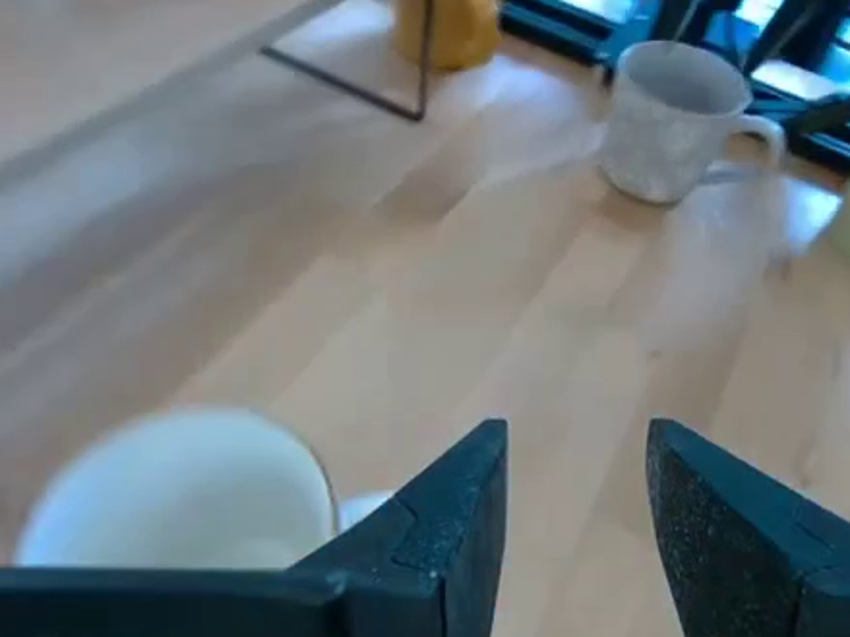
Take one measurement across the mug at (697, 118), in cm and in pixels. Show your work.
Real size: about 12.1 cm
Opposite edges: (681, 198), (712, 52)
Size in pixels = sqrt((712 - 681)^2 + (198 - 52)^2) = 149 px
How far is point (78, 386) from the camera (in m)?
0.353
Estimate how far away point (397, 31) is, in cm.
60.4
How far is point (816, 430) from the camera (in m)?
0.423
